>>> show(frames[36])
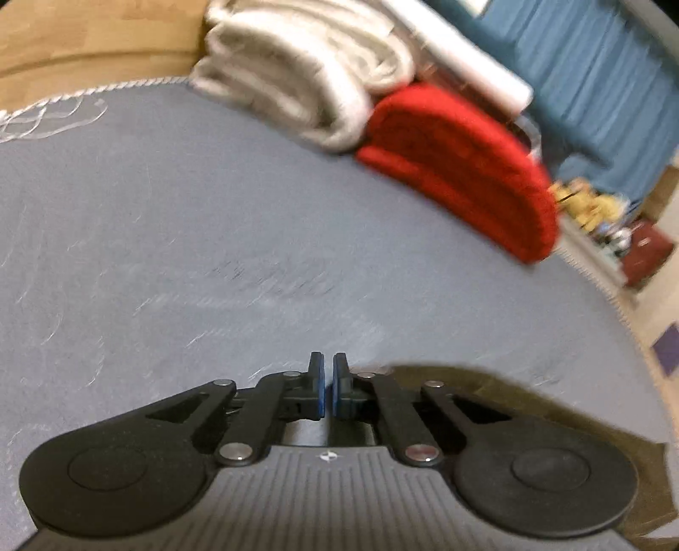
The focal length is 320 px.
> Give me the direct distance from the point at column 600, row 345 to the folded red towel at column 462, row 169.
about 65.5 cm
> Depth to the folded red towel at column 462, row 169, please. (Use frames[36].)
about 67.1 cm
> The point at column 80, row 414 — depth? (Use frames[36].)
about 15.8 cm
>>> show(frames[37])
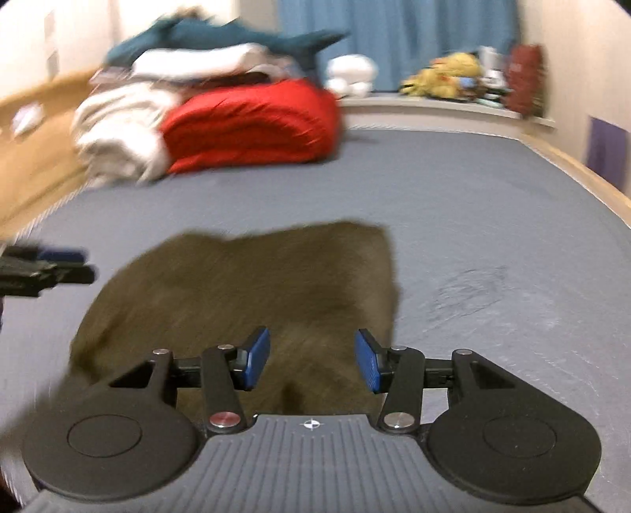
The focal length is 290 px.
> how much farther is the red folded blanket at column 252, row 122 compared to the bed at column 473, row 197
about 20.2 cm
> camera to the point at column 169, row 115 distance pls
about 89.2 cm
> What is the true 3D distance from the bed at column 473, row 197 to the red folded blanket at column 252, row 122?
about 64.2 cm
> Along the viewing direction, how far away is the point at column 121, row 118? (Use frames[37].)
about 89.8 cm
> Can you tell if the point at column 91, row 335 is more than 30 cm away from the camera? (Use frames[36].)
no
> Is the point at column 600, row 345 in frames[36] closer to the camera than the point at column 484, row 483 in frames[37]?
no
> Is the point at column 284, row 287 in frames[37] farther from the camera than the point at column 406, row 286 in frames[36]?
no
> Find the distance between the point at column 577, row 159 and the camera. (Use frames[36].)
about 142.4 cm
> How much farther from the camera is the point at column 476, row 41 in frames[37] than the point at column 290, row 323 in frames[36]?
100.4 cm
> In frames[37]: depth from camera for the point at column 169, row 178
about 95.9 cm
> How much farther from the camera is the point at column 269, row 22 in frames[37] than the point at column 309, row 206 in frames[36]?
98.4 cm
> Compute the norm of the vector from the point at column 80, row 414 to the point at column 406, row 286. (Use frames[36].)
about 41.2 cm
